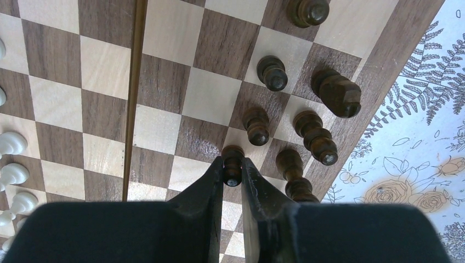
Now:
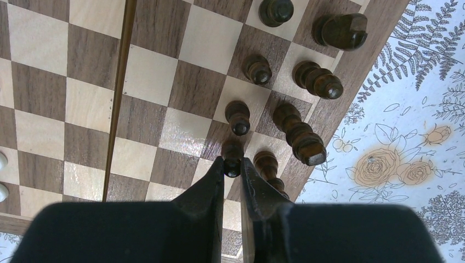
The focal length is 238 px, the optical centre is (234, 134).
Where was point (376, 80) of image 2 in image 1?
[384, 116]
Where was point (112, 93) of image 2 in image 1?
[123, 145]
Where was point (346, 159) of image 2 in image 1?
[354, 190]
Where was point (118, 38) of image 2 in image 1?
[126, 98]
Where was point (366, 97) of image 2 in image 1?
[373, 133]
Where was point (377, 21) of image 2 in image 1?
[379, 71]
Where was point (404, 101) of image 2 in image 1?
[415, 135]
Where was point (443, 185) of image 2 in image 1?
[460, 213]
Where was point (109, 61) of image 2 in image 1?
[119, 118]
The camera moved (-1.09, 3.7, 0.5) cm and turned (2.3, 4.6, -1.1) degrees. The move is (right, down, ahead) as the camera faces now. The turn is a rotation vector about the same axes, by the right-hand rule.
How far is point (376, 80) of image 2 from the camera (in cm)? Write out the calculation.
Match in image 1: (384, 116)
Lens distortion: small
With the camera's turn undone = (384, 116) rotated by (-2.3, -4.6, 1.1) degrees = (358, 129)
Shift in y = 129 - 80 = 49 px
Pixels from centre = 129 - 134 = -5 px
Depth = (focal length * move down - pixels from centre * move ahead) / shift = (238 * 3.7 - (-5) * 0.5) / 49 = (880.6 - (-2.5)) / 49 = 883.1 / 49 = 18.0 cm
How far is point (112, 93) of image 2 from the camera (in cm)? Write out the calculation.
Match in image 1: (123, 145)
Lens distortion: small
With the camera's turn undone = (123, 145) rotated by (-2.3, -4.6, 1.1) degrees = (98, 153)
Shift in y = 153 - 93 = 60 px
Pixels from centre = 153 - 134 = 19 px
Depth = (focal length * move down - pixels from centre * move ahead) / shift = (238 * 3.7 - 19 * 0.5) / 60 = (880.6 - 9.5) / 60 = 871.1 / 60 = 14.5 cm
